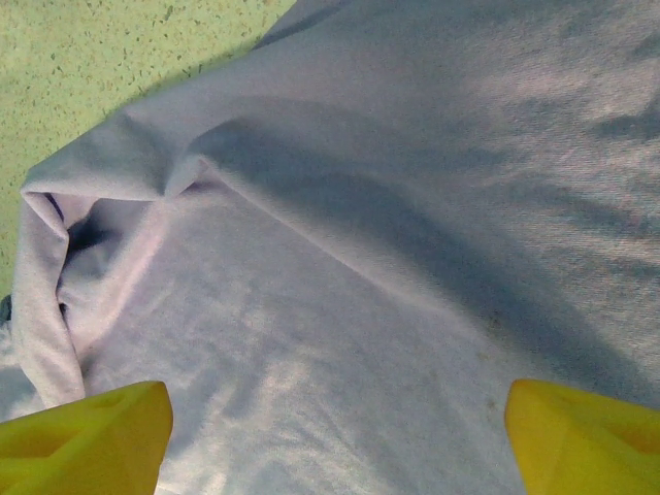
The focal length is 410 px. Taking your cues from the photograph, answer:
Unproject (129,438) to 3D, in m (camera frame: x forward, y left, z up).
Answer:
(0.077, 0.039, -0.036)

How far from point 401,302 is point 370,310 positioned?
0.01 m

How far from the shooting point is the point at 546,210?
121 mm

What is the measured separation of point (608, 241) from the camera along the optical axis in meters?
0.11

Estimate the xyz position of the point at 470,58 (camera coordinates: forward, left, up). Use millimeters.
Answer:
(126, -44, 61)

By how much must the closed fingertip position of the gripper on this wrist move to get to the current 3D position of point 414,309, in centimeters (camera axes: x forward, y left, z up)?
(5.4, -2.9, 1.3)

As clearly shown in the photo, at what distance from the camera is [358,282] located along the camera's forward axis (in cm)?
15.7

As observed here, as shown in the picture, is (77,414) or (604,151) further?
(604,151)

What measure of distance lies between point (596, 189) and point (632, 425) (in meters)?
0.07

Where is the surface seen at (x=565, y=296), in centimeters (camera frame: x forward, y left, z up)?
(12.1, -7.1, -1.4)

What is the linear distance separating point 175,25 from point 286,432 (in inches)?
7.81

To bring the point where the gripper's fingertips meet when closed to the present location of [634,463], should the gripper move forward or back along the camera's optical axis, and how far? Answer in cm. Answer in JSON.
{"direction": "back", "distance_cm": 3.6}

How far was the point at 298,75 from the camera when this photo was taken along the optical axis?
0.16 meters

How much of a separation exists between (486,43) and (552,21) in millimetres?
18

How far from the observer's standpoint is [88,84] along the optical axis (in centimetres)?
23.1

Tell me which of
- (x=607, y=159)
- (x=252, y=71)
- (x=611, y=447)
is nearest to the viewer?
(x=611, y=447)

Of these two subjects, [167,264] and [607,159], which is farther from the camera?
[167,264]

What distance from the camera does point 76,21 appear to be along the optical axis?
22.8 centimetres

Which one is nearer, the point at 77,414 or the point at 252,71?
the point at 77,414

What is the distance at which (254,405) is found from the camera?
195 millimetres

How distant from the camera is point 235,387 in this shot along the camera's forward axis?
200 millimetres

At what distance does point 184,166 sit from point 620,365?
180mm

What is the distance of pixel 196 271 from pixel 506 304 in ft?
0.48

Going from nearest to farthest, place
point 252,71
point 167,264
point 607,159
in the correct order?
point 607,159
point 252,71
point 167,264

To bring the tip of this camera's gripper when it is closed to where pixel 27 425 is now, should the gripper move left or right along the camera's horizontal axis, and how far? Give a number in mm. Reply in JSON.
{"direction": "left", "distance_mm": 55}

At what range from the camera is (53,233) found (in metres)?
0.21

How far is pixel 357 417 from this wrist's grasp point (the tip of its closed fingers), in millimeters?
80
